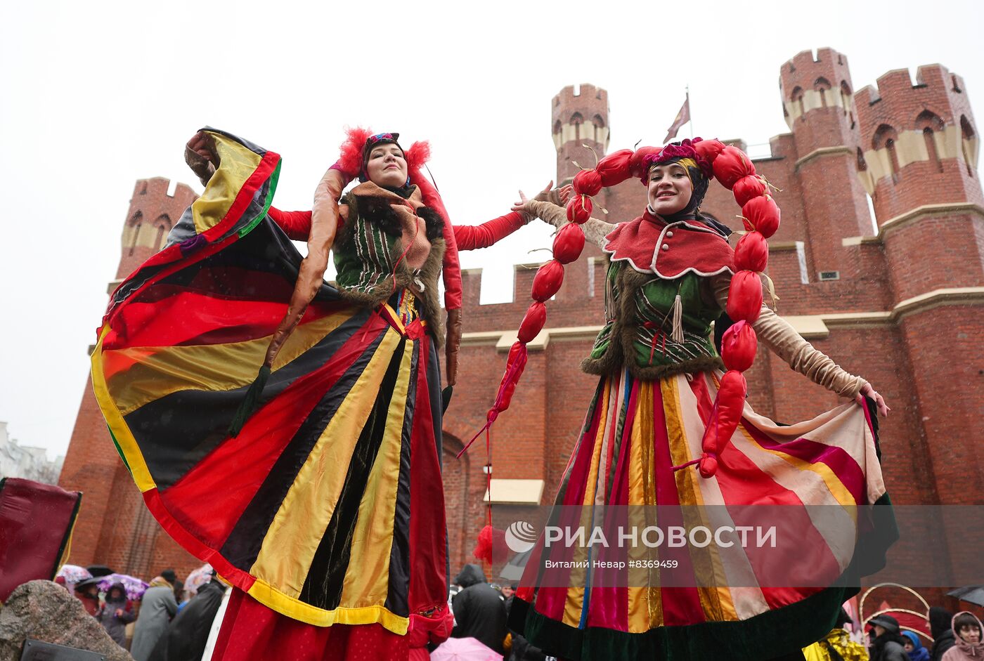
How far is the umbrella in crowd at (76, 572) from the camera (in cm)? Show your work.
Edge pixels: (59, 568), (92, 577)
True size ≈ 35.9 cm
Size in pixels = sqrt((92 - 59)^2 + (577 - 568)^2) = 34 px
Focal length ≈ 680 px
Distance from the camera = focal length * true size / size in pixels = 680 * 35.9 / 34 = 718.0 cm
